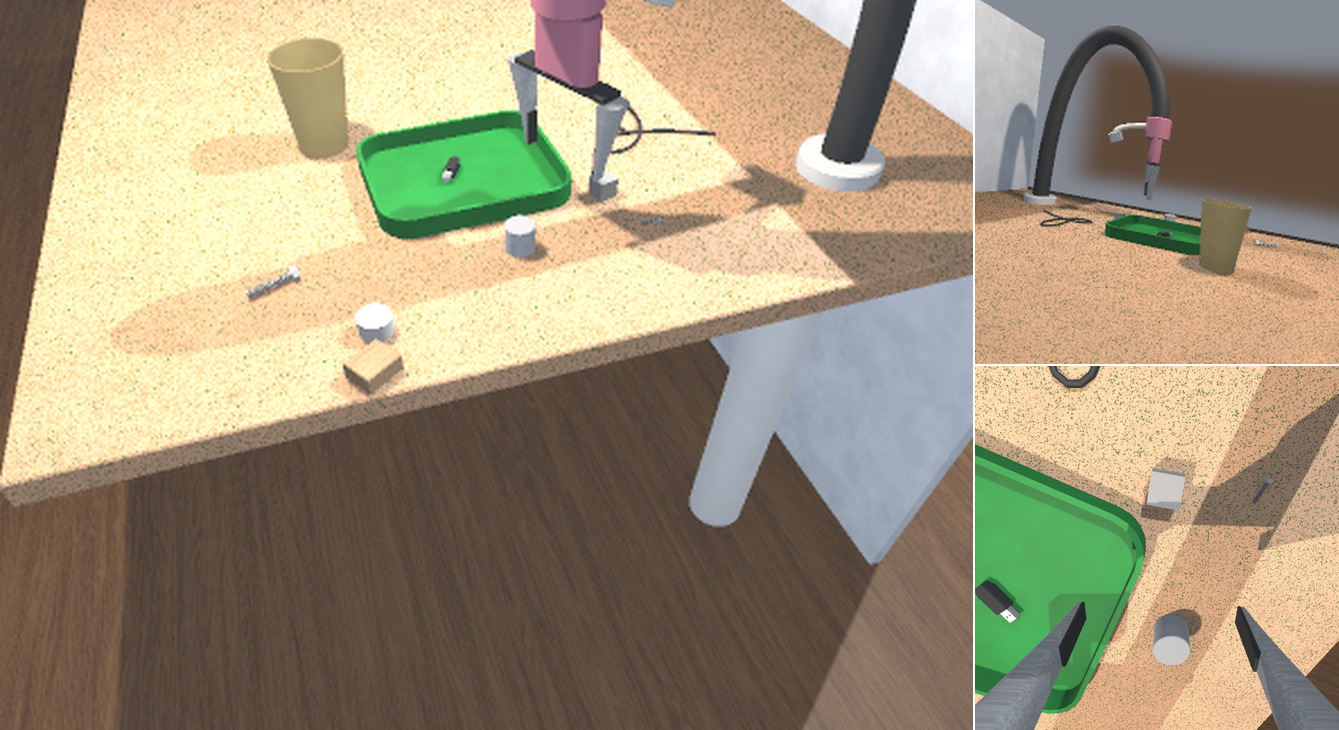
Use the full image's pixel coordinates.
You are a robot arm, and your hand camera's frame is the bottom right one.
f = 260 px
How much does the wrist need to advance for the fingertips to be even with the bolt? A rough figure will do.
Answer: roughly 7 centimetres
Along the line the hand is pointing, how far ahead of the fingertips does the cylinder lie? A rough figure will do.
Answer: roughly 4 centimetres
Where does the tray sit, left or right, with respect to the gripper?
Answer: left
